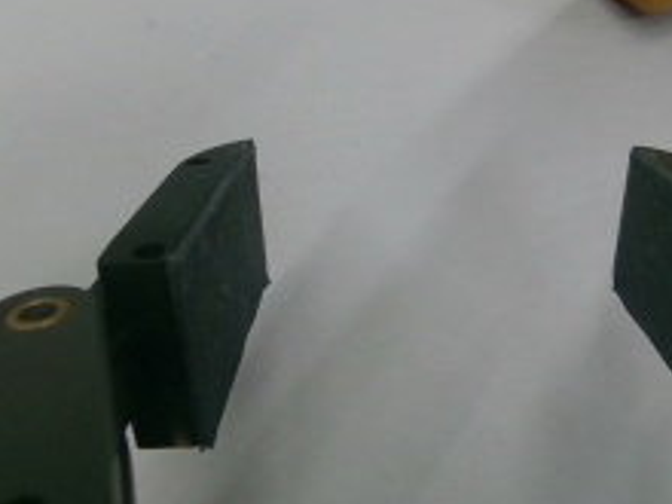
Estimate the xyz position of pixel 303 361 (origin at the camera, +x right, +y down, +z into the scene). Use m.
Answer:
(-0.005, 0.020, 0.122)

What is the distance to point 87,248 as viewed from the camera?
0.13 metres

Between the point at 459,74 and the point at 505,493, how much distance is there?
9.1cm

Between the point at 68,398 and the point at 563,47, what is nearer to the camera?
the point at 68,398

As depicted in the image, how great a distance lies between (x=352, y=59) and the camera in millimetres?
153

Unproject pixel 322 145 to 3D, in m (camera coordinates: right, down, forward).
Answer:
(-0.003, -0.023, 0.142)

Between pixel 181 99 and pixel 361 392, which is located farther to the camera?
pixel 181 99

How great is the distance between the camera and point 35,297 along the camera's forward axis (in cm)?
7.7

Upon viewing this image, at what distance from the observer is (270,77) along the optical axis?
150 mm

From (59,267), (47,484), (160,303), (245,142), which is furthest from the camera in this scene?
(59,267)

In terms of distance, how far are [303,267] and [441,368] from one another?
0.03 metres

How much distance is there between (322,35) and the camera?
156mm

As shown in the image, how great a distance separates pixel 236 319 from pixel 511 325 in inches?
2.26

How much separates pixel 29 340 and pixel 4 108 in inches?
3.66

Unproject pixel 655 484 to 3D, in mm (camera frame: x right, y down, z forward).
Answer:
(56, 41, 113)

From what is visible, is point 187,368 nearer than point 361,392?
Yes

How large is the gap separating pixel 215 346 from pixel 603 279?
3.22 inches

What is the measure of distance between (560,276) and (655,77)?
62mm

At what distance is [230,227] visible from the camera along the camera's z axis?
0.301 feet

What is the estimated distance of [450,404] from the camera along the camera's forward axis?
4.69 inches

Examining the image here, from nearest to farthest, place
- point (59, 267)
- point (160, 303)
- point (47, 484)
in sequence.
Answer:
point (47, 484) < point (160, 303) < point (59, 267)

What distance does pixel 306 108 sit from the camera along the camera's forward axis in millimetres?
147

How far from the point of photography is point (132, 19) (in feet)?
0.51
